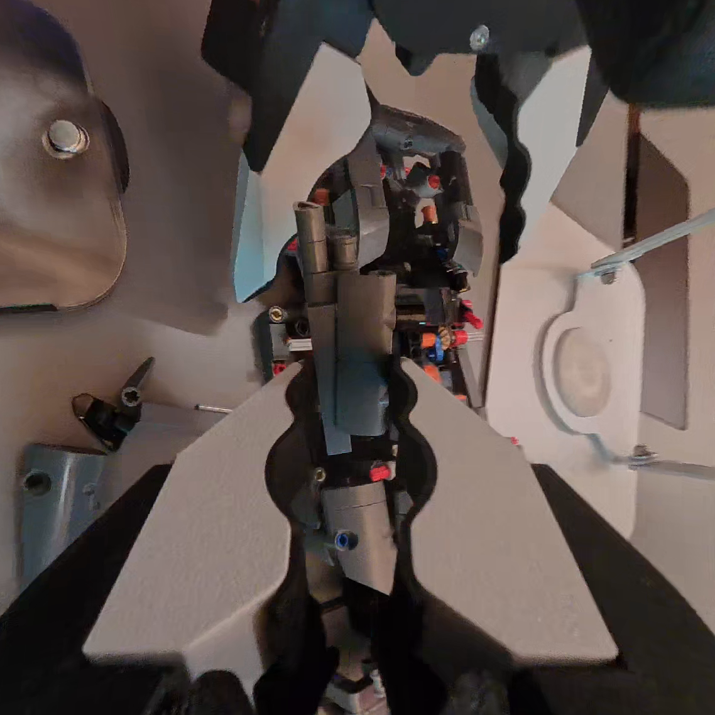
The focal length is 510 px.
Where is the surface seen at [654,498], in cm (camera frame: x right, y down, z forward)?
(23.7, 11.7, 39.4)

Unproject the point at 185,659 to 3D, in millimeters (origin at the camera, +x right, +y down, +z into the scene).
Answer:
(-21, 38, 58)

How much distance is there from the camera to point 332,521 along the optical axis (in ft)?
0.621

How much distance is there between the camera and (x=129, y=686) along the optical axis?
2.15 inches

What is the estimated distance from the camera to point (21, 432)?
172 millimetres

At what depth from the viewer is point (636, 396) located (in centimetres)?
39.6

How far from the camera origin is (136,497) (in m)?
0.083

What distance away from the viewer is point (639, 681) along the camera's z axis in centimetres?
5.6

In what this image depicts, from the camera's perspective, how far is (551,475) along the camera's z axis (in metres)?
0.090

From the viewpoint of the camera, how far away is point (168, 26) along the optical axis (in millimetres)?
235

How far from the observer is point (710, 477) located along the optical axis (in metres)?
0.292
